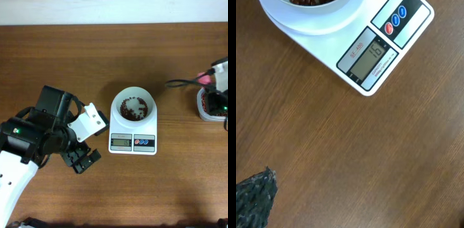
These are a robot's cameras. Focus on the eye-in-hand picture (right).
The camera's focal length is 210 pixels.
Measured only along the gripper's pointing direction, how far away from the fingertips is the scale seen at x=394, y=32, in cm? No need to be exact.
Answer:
23
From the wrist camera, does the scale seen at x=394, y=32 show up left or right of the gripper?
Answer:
right
